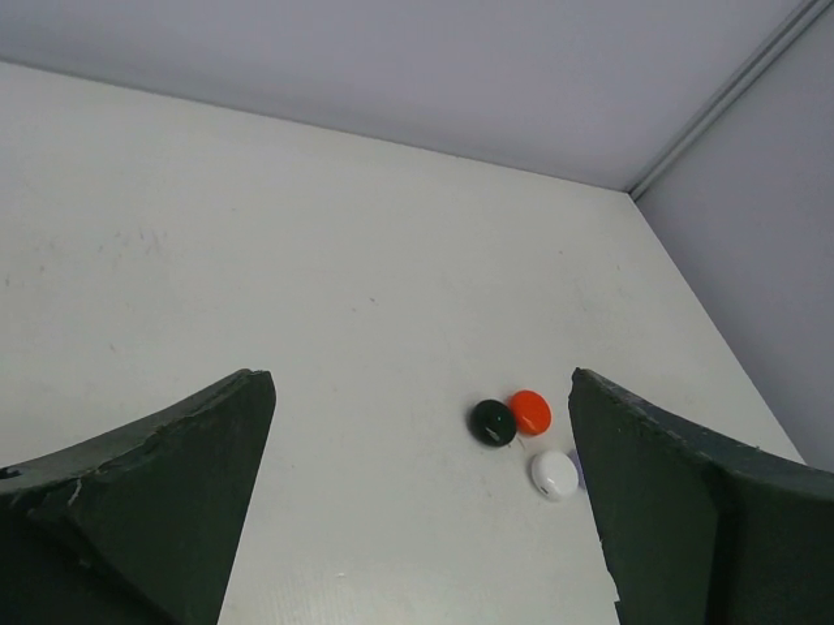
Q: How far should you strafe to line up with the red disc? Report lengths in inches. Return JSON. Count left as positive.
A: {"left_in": -4.5}
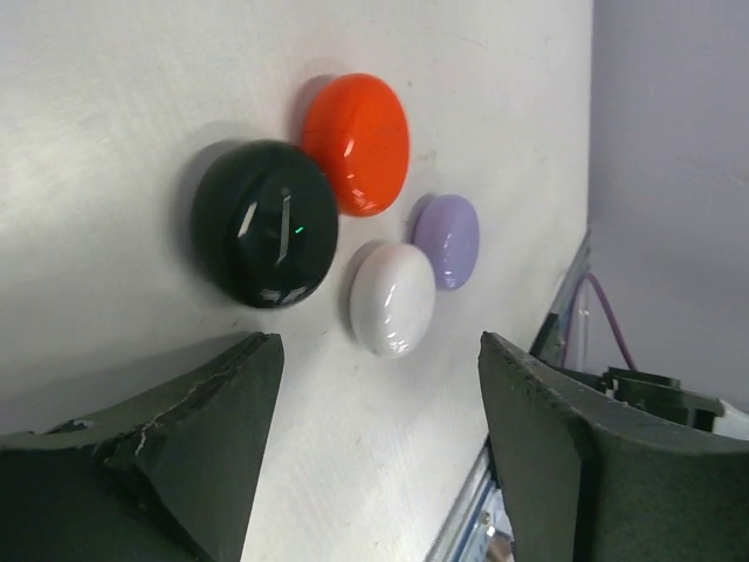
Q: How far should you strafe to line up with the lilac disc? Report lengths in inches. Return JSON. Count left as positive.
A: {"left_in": -1.3}
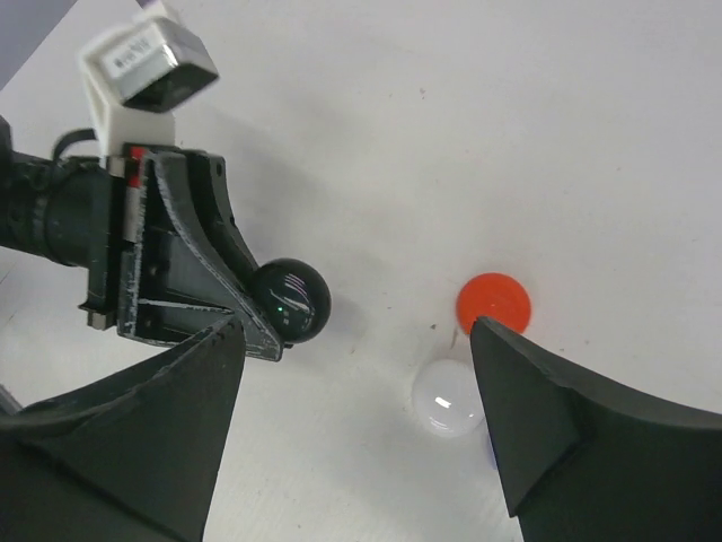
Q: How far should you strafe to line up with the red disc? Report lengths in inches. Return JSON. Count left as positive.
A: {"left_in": -3.5}
